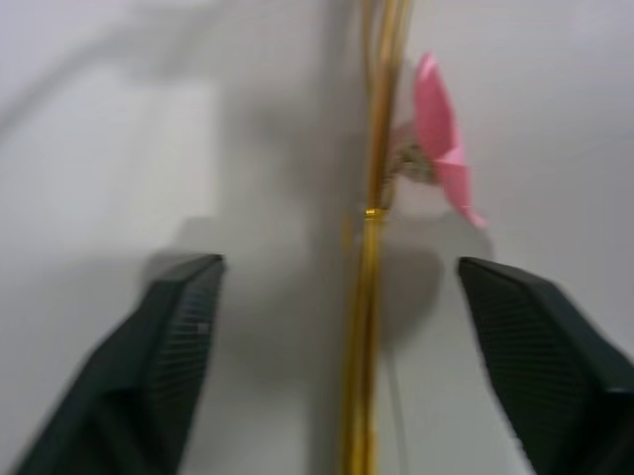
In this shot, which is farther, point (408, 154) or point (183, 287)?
point (408, 154)

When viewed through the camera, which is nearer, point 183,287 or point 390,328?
point 183,287

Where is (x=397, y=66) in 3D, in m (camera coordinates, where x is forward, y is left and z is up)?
(0.115, -0.024, 0.051)

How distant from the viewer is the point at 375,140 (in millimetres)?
112

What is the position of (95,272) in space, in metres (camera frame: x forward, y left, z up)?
(0.105, 0.060, -0.009)

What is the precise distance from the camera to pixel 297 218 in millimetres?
109

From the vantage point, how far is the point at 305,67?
116 millimetres

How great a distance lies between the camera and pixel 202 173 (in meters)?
0.11

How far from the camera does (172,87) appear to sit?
0.373ft

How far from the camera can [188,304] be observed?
75 mm

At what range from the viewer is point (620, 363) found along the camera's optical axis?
0.199ft

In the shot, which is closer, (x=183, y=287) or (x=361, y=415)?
(x=183, y=287)

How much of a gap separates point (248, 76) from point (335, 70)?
0.085ft

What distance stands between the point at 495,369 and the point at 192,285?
0.218 ft

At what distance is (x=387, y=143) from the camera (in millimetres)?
111

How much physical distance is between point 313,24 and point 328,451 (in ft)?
0.40

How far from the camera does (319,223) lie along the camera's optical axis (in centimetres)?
10.8

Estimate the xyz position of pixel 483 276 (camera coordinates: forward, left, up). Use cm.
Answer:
(9.0, -3.9, -0.8)

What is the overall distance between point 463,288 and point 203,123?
8.5 centimetres

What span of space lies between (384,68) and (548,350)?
87 millimetres

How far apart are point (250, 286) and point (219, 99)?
55 mm
